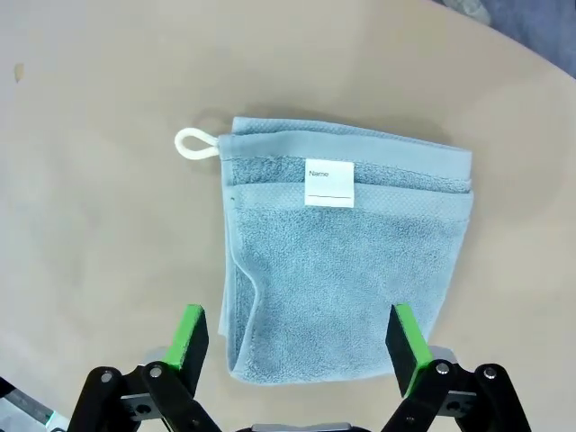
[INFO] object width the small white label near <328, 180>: 30 mm
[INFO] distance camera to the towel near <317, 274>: 221 mm
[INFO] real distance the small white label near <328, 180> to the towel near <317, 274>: 65 mm
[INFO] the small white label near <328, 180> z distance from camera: 202 mm
